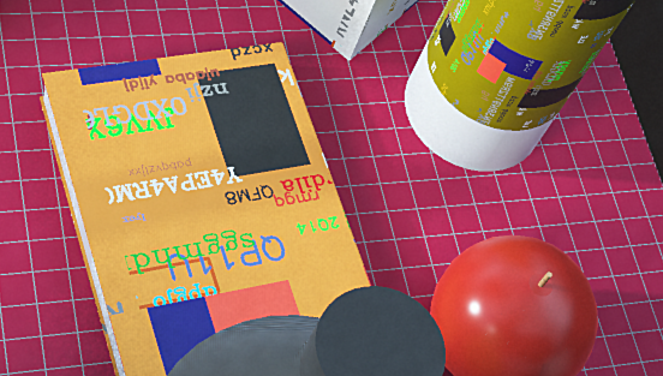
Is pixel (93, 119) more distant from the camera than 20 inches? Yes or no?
Yes
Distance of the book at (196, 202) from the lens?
The depth at the book at (196, 202) is 25.9 inches.
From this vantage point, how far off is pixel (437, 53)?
By my estimate, pixel (437, 53) is 27.2 inches from the camera.
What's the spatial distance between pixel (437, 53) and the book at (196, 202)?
The estimated distance from the book at (196, 202) to pixel (437, 53) is 5.5 inches.
